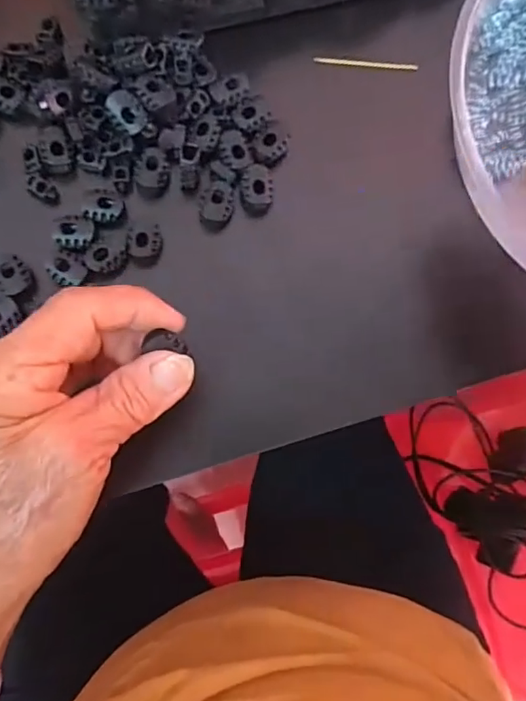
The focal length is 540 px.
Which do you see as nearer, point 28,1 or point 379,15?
point 379,15

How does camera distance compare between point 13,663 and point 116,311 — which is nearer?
point 116,311

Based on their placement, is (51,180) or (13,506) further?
(51,180)

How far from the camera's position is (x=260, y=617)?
336 mm

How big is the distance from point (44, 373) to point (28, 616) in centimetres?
34.0

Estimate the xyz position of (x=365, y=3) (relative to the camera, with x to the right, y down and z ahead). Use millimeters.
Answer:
(55, -188, 309)

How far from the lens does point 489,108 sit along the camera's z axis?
1.013ft

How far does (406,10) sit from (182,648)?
390 mm

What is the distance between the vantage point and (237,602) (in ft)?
1.175

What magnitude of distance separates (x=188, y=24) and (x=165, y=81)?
0.030 meters

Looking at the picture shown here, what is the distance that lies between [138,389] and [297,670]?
7.90 inches

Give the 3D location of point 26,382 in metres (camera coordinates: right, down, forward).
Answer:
(-0.078, 0.011, 0.175)

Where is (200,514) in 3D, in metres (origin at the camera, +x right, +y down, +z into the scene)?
(-0.097, 0.255, 0.818)

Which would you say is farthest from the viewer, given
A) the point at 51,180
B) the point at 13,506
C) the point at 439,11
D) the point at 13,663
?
the point at 13,663

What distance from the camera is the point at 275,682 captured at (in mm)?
289

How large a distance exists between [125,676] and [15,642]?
152 mm

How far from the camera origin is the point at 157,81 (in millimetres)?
286

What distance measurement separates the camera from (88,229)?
27.8 cm

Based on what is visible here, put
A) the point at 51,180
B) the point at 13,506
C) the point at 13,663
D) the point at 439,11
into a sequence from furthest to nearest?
the point at 13,663 → the point at 439,11 → the point at 51,180 → the point at 13,506

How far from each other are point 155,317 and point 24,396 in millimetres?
58

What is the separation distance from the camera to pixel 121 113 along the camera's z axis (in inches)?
11.04

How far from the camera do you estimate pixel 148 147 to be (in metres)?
0.286

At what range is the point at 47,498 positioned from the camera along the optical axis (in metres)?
0.181
